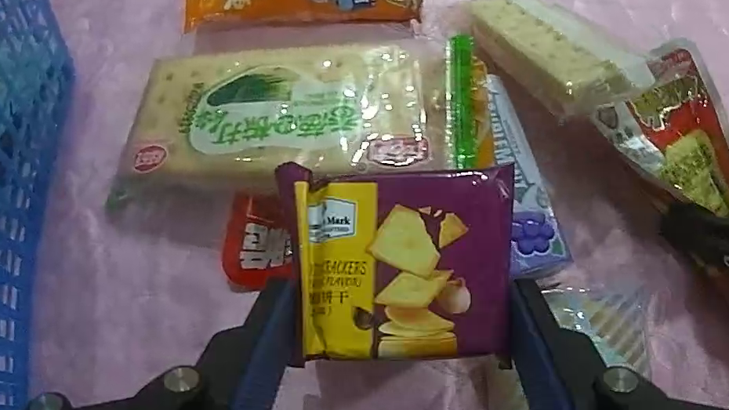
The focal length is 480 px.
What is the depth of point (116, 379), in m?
0.13
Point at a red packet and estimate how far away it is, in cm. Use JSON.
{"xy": [257, 237], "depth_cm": 15.9}
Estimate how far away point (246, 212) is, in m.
0.16
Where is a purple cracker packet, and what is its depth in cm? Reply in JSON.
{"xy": [400, 263], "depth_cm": 12.0}
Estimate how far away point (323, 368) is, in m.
0.14
